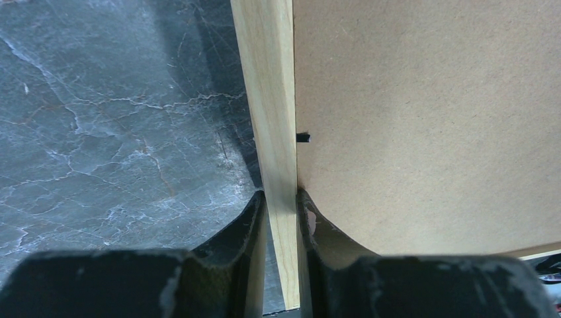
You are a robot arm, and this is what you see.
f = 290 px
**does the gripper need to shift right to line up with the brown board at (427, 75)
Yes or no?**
yes

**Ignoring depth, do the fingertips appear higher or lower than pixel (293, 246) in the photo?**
Higher.

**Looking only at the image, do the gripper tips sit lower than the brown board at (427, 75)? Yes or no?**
Yes.

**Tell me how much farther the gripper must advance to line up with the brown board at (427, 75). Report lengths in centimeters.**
Approx. 1.4 cm.

